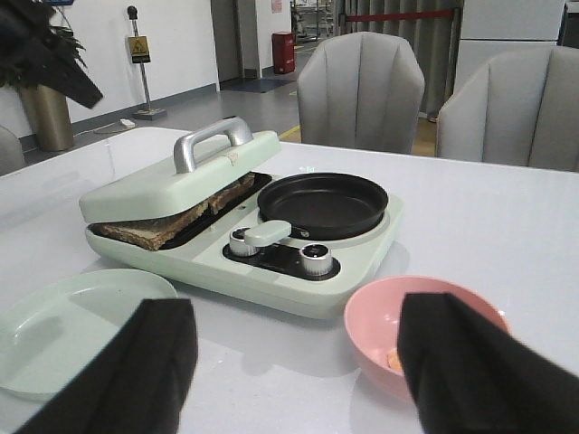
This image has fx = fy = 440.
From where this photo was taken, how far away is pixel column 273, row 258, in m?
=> 0.467 m
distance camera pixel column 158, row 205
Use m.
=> 0.467 m
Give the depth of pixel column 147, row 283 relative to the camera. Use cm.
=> 51.5 cm
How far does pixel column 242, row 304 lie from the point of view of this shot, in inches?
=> 19.5 in
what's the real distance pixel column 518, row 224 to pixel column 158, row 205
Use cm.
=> 49.7 cm
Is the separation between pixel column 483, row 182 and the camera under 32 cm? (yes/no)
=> no
